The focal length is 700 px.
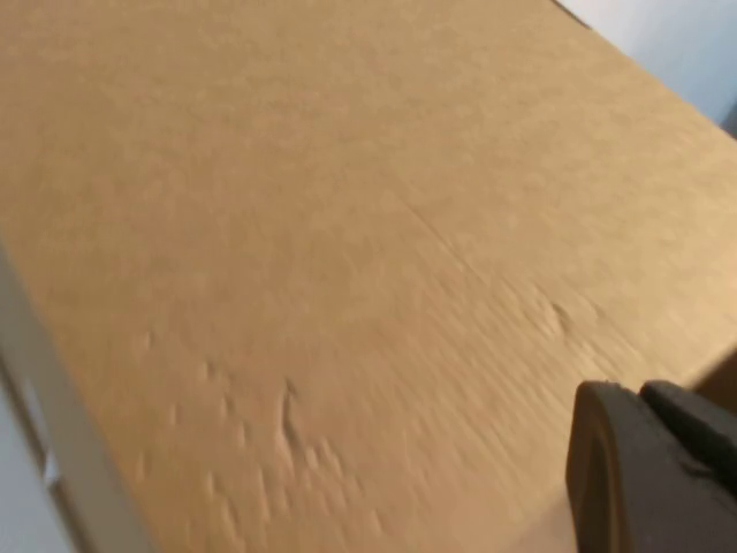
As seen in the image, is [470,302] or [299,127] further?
[299,127]

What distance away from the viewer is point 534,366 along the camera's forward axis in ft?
0.634

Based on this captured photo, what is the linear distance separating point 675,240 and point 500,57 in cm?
10.8

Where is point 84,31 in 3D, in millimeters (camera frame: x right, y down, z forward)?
(-104, -91, 256)

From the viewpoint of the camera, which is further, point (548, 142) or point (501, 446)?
point (548, 142)

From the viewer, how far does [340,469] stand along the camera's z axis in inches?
6.46

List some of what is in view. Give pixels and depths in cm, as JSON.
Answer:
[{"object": "box", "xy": [324, 254], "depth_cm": 20.7}]

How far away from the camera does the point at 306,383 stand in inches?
6.98

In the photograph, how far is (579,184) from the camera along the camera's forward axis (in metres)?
0.248

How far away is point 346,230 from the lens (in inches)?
8.43

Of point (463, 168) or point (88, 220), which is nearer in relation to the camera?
point (88, 220)

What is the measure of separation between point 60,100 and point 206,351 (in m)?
0.110

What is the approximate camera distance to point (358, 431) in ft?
0.561

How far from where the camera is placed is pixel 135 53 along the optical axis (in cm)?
25.2

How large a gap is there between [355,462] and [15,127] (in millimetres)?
150

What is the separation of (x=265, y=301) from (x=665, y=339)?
0.117 m

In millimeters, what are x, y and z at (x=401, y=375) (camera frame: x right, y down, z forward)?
(8, 24, 184)

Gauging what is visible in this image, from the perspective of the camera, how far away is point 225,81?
0.251 metres
